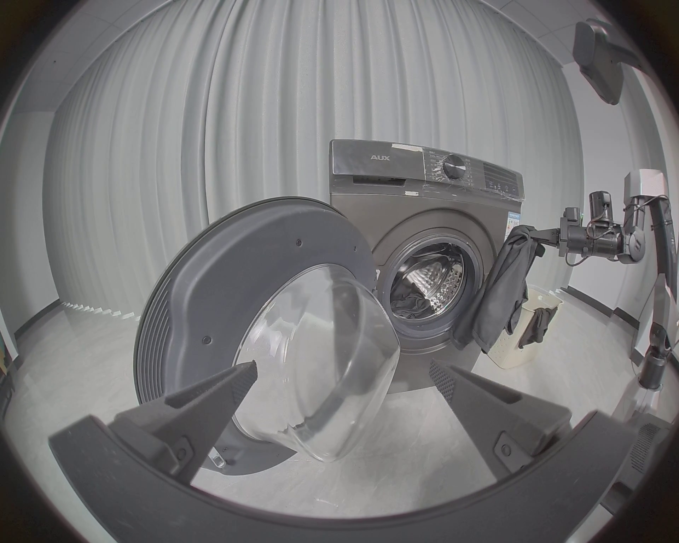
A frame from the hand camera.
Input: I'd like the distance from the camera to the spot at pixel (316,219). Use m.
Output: 0.214m
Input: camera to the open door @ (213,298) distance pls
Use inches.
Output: 5.1in
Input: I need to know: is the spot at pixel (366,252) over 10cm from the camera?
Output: yes
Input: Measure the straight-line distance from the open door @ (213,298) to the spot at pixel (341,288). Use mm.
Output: 156mm
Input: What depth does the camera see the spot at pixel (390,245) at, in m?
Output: 0.450m
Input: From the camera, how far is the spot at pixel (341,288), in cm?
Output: 24.6cm
